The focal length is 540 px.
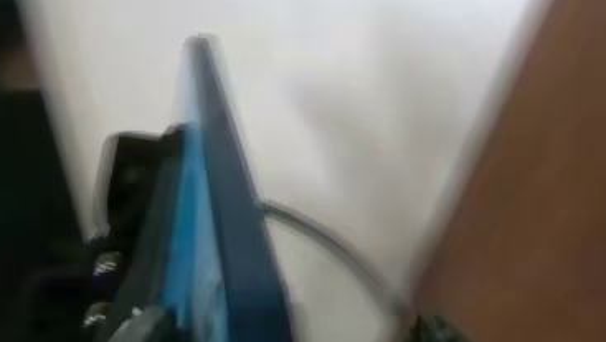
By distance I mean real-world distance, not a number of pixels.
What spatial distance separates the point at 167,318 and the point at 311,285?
0.626 metres

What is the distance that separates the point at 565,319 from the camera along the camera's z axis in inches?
17.76

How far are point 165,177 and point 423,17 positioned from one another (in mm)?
320

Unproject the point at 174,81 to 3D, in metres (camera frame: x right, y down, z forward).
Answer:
(-0.103, -0.072, 0.424)

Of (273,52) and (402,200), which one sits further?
(402,200)

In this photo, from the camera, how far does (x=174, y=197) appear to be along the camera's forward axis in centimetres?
15.2

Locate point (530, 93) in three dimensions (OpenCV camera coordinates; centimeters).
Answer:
(20.0, -6.8, 46.6)

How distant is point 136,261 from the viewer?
149 millimetres

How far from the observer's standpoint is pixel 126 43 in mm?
389

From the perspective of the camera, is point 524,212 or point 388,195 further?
point 388,195

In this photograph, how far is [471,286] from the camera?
1.980 ft

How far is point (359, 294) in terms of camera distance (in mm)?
747

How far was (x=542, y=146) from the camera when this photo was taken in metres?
0.458

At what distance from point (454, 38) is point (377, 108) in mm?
91

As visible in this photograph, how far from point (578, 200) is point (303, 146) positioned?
0.776 feet

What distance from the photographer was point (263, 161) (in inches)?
20.20

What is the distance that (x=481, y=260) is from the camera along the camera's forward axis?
1.884 feet

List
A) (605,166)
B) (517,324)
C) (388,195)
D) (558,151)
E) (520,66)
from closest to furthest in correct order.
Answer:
1. (605,166)
2. (558,151)
3. (520,66)
4. (517,324)
5. (388,195)

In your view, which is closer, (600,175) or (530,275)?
(600,175)

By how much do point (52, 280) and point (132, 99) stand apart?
0.263 metres

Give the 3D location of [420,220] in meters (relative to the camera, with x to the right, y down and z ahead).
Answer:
(0.138, 0.057, 0.637)

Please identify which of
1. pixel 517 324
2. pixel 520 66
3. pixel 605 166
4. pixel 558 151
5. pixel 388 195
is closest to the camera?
pixel 605 166

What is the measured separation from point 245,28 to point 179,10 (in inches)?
2.00
